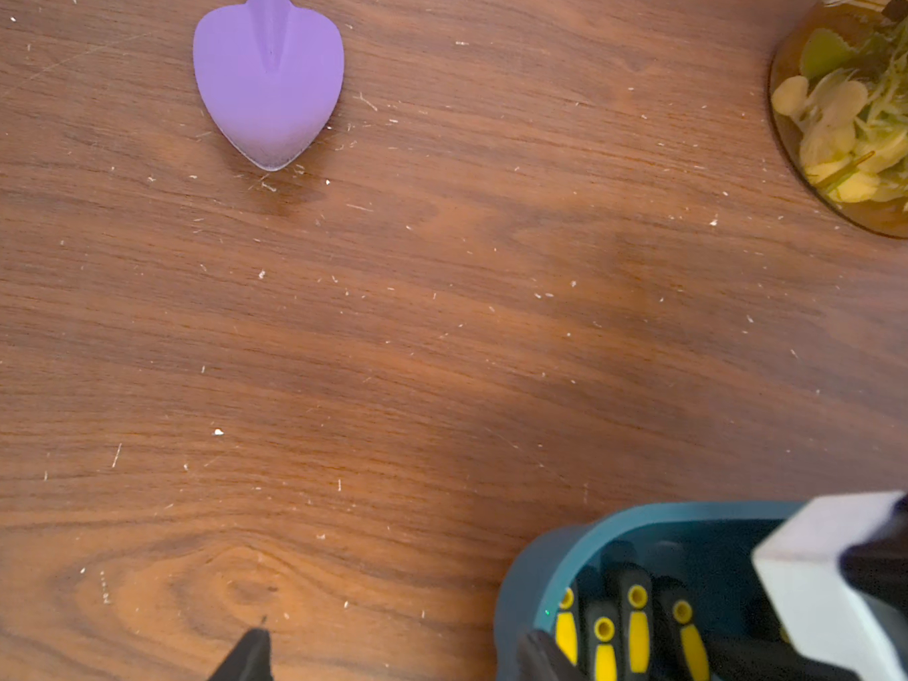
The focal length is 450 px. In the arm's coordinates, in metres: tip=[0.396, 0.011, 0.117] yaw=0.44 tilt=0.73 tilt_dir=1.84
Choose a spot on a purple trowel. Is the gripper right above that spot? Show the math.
Purple trowel: pixel (265, 46)
Going straight down, the gripper lands at: (353, 570)
Error right in the picture ≈ -0.049 m
Error up in the picture ≈ 0.234 m
Picture right, in the arm's axes = (cos(yaw), sin(yaw)) = (cos(0.44), sin(0.44)) = (0.905, 0.426)
Picture up, in the arm's axes = (-sin(yaw), cos(yaw)) = (-0.426, 0.905)
Move = error right * picture right + error up * picture up = -0.049 * (0.905, 0.426) + 0.234 * (-0.426, 0.905) = (-0.144, 0.191) m
Target = tip + move = (0.396, 0.011) + (-0.144, 0.191) = (0.252, 0.202) m
Length of the move = sqrt((-0.144)^2 + 0.191^2) = 0.239 m
Lined up (within 0.02 m)? 0.239 >= 0.02, so no
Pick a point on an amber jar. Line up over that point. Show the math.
Amber jar: pixel (898, 69)
Going straight down, the gripper lands at: (353, 570)
Error right in the picture ≈ 0.249 m
Error up in the picture ≈ 0.212 m
Picture right, in the arm's axes = (cos(yaw), sin(yaw)) = (cos(0.44), sin(0.44)) = (0.905, 0.426)
Picture up, in the arm's axes = (-sin(yaw), cos(yaw)) = (-0.426, 0.905)
Move = error right * picture right + error up * picture up = 0.249 * (0.905, 0.426) + 0.212 * (-0.426, 0.905) = (0.135, 0.298) m
Target = tip + move = (0.396, 0.011) + (0.135, 0.298) = (0.531, 0.309) m
Length of the move = sqrt(0.135^2 + 0.298^2) = 0.327 m
Lined up already (within 0.02 m)? 0.327 >= 0.02, so no
